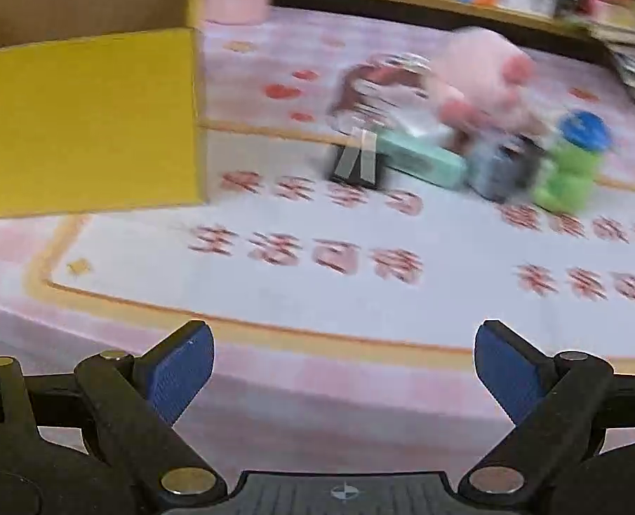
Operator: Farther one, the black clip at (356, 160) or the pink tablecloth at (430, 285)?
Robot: The black clip.
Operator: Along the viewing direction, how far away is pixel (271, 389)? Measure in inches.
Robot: 9.5 inches.
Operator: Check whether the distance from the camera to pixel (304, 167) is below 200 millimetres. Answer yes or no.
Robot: No.
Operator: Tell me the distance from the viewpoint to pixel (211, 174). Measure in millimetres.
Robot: 360 millimetres.
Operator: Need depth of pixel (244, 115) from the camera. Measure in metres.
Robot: 0.428 metres.
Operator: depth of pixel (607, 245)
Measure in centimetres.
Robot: 33.5 centimetres.
